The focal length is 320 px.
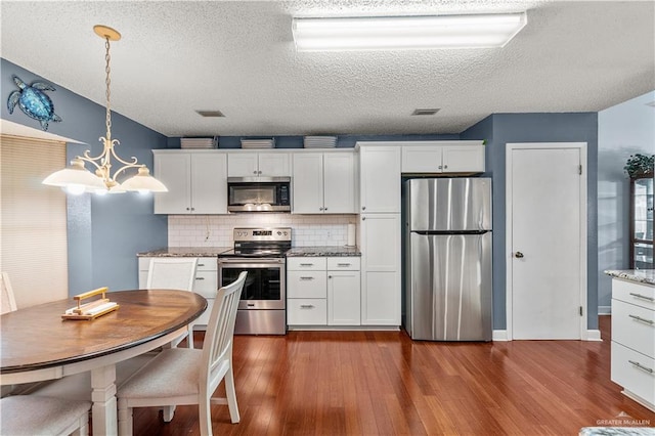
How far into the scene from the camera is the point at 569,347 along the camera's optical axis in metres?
3.17

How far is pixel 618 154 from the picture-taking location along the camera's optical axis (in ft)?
13.6

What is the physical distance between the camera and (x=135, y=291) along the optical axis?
7.75ft

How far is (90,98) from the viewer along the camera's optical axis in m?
2.85

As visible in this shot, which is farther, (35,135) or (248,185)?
(248,185)

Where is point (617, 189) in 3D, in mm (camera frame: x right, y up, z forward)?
(3793, 368, 4125)

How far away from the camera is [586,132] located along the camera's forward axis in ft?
11.1

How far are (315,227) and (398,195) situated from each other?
4.03 ft

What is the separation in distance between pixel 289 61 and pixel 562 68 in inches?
80.0

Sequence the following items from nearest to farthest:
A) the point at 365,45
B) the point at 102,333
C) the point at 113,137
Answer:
the point at 102,333
the point at 365,45
the point at 113,137

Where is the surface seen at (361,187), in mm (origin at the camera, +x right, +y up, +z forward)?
(392, 345, 3607)

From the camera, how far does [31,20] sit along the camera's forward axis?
172 centimetres

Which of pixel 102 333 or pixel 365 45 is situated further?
pixel 365 45

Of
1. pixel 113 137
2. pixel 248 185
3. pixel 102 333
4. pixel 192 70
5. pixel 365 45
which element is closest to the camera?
pixel 102 333

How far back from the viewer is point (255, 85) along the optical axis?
2615mm

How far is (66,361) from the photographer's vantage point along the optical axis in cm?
123

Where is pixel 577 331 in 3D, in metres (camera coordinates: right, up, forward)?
(2.65, -1.20, 3.34)

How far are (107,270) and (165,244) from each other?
43.0 inches

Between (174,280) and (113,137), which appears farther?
(113,137)

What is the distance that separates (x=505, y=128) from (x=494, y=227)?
1071 millimetres

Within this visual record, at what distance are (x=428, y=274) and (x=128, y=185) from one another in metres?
2.81

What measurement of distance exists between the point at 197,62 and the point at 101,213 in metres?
1.84

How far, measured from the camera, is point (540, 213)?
132 inches
